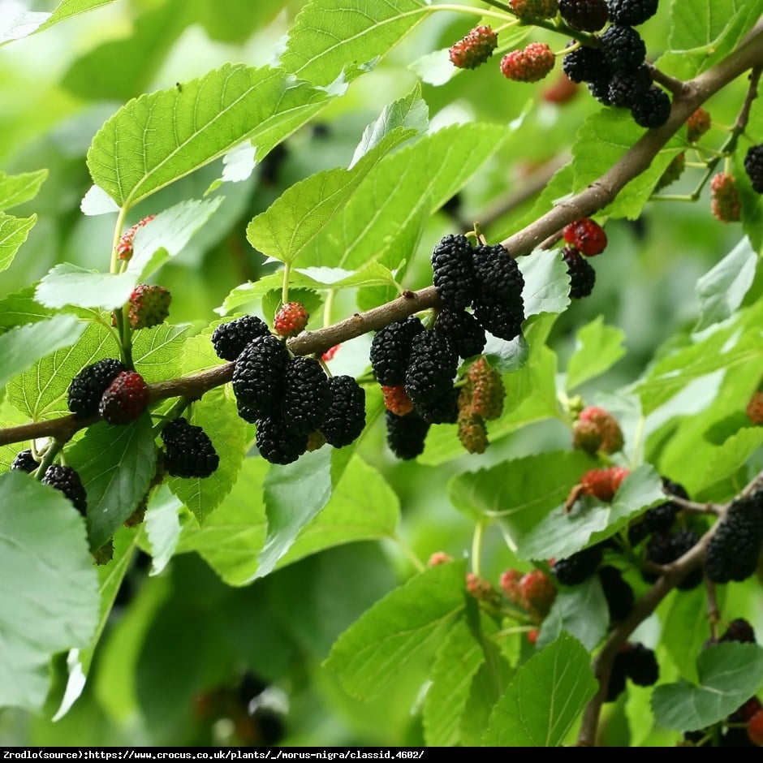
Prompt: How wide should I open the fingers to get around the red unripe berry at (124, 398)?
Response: 1.1 cm

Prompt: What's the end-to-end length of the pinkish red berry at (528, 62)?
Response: 1.7 cm

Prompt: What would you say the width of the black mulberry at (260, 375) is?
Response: 1.4 cm

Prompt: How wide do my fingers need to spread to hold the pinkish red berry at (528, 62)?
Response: 1.1 cm

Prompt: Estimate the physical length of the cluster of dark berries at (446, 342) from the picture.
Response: 6.4 cm

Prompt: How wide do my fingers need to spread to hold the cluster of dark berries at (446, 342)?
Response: 3.4 cm

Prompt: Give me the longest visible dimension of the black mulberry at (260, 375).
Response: 2.2 cm

